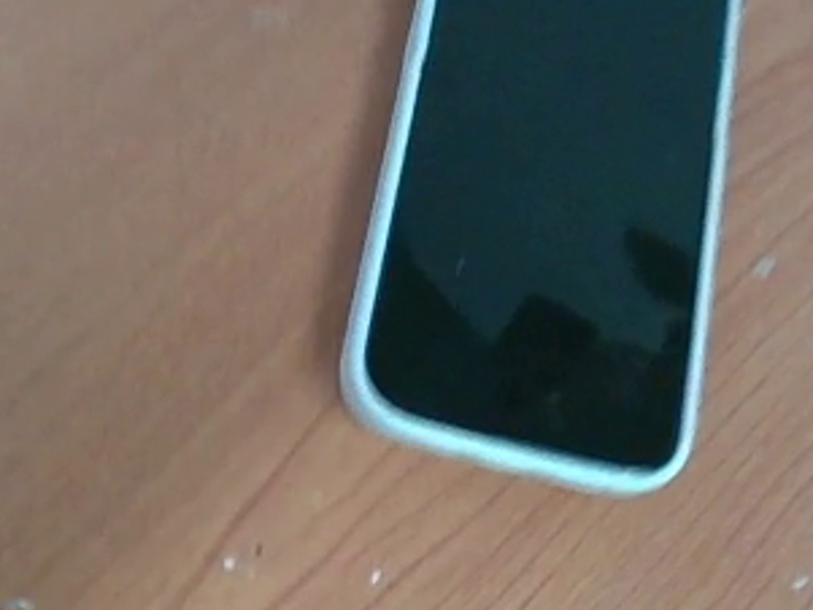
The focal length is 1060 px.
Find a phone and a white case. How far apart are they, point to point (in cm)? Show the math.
Phone: at (536, 276), depth ≈ 22.2 cm
White case: at (603, 479), depth ≈ 21.5 cm
Offset across the image ≈ 4.4 cm
Depth offset = 22.2 − 21.5 = 0.7 cm
Distance = √(offset across the image² + depth offset²) = √(4.4² + 0.7²) = 4.5 cm
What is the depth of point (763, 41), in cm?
26.9
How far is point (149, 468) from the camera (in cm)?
20.1
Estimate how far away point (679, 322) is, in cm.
22.9
